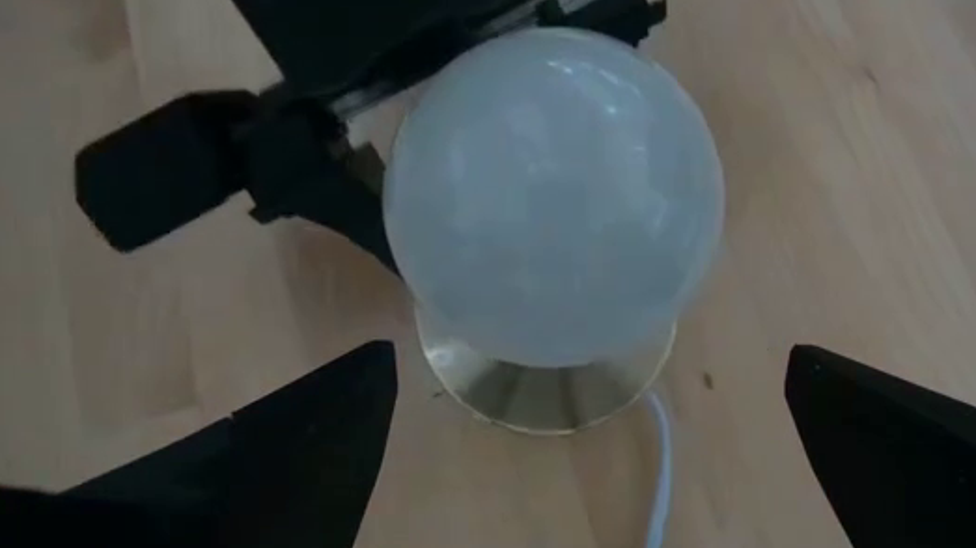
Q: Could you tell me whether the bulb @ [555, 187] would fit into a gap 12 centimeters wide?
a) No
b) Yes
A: b) Yes
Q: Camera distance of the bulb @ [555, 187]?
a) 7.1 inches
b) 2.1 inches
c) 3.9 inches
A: c) 3.9 inches
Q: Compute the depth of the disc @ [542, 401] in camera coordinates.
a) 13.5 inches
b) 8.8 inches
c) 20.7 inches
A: b) 8.8 inches
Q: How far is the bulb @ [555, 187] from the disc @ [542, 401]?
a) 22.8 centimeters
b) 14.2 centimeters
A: b) 14.2 centimeters
